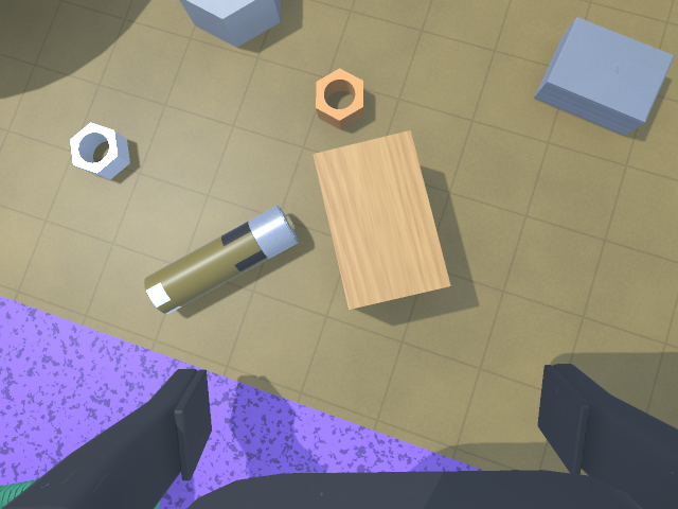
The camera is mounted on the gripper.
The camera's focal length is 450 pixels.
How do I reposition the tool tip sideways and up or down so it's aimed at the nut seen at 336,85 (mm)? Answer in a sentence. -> For a straight-on approach to the nut seen at 336,85, shift the end effector 11 millimeters left and 91 millimeters up.
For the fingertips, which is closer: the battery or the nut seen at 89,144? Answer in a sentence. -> Between the battery and the nut seen at 89,144, the closer to the fingers is the battery.
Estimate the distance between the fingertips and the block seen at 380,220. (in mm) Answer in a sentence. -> Measured from the fingertips, the block seen at 380,220 is 52 millimeters away.
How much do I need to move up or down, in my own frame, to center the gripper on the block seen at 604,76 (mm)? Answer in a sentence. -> According to the wrist camera, the block seen at 604,76 sits relative to the claw's center line at 92 millimeters up.
